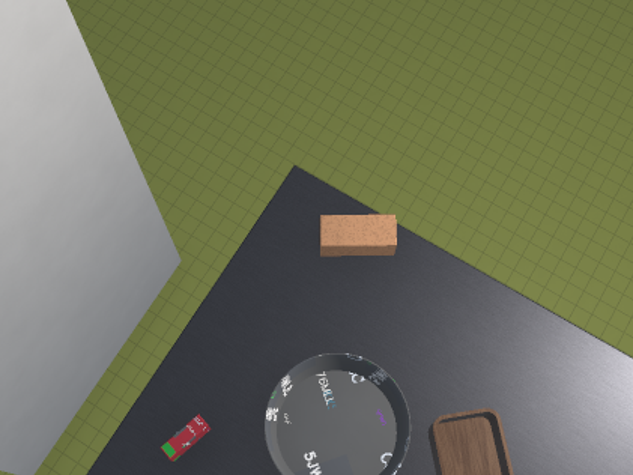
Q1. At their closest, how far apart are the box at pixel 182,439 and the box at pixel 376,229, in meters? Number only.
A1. 0.218

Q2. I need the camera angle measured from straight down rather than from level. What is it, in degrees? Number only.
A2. 18

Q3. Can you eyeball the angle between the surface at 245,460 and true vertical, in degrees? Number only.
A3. 90

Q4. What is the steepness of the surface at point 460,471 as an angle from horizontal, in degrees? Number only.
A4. 0

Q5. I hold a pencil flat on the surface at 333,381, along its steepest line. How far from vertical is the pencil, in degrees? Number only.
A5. 90

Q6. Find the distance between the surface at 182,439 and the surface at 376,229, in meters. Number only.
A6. 0.301

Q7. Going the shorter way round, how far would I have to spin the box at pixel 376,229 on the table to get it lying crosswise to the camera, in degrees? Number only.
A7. 1

